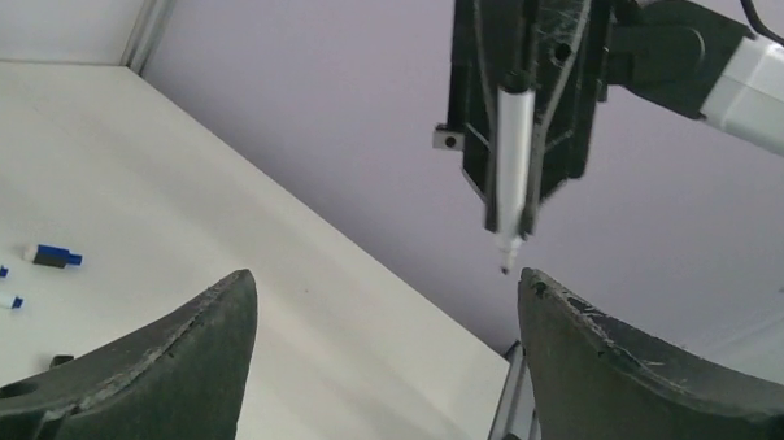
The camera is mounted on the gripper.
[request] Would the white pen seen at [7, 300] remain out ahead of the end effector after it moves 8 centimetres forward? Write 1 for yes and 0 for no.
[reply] 1
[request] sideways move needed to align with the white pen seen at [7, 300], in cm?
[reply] 27.4 centimetres left
